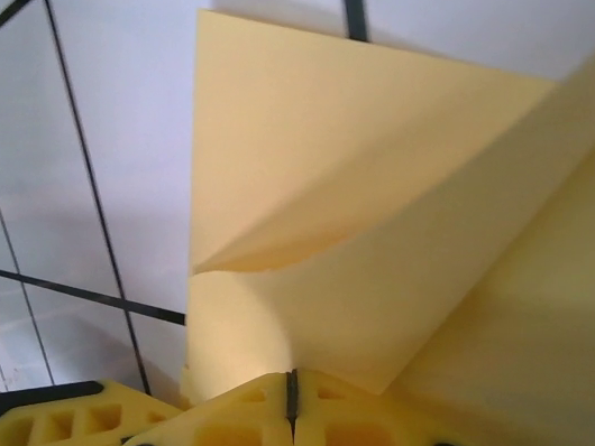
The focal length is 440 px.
Operator: Say the depth of the paper at pixel (x=295, y=163). Measure in inches. No need to be exact. Return JSON.
Robot: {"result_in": 3}
Operator: Does pixel (x=383, y=428) or pixel (x=264, y=322) sit farther from the camera? Return JSON.
Robot: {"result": "pixel (x=264, y=322)"}
Operator: Depth check: is pixel (x=159, y=303) in front of pixel (x=427, y=310) from the camera's point of view? Return JSON.
Robot: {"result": false}
Operator: Guess how far pixel (x=230, y=350) is from the lens. Measure in inches. No need to be exact. Return JSON.
Robot: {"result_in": 4}
Operator: If you measured straight from the paper at pixel (x=295, y=163) to pixel (x=139, y=310) with a ruler, what would you get in inches? No need to be exact. Return JSON.
Robot: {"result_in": 3}
Operator: Need the closer of pixel (x=139, y=310) and pixel (x=438, y=208) to the camera. Return JSON.
Robot: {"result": "pixel (x=438, y=208)"}
